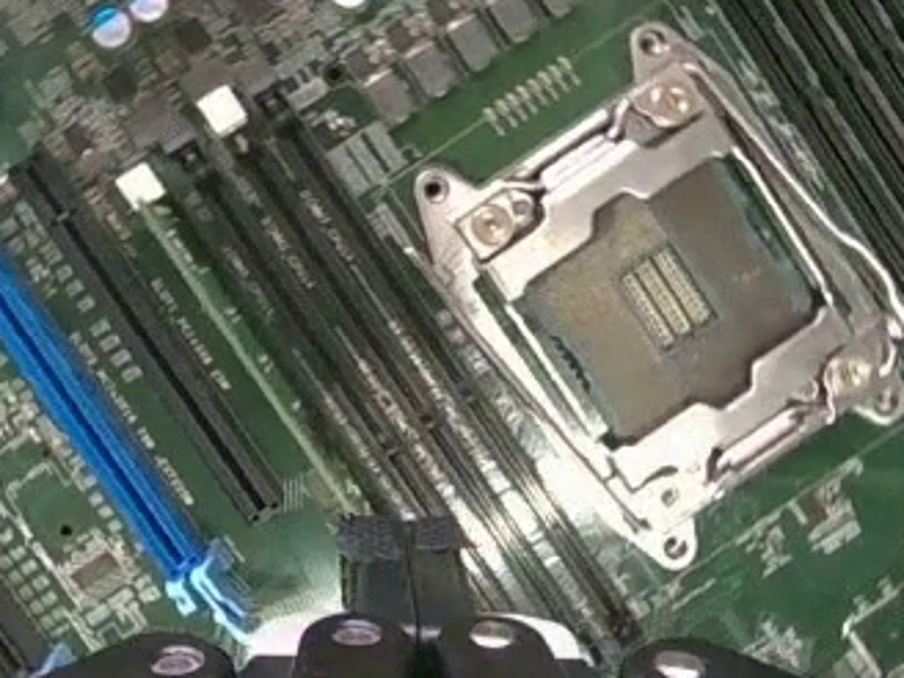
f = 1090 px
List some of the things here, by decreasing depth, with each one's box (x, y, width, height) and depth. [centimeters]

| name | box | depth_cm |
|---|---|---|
| black PCIe slot | [174, 146, 272, 369] | 23.3 |
| black PCIe slot | [259, 91, 375, 548] | 23.1 |
| black PCIe slot | [234, 138, 353, 485] | 22.9 |
| black PCIe slot | [11, 152, 273, 369] | 22.3 |
| blue capacitor | [88, 6, 44, 44] | 22.2 |

